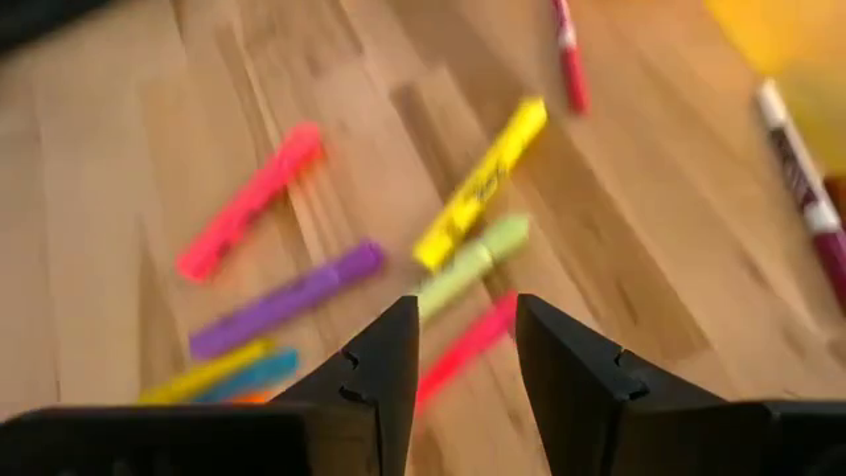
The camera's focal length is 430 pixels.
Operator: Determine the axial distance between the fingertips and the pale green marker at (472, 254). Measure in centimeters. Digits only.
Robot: 11.7
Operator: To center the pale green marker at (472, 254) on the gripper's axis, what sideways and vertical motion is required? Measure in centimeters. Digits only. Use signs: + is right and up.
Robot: [1.1, -3.3]
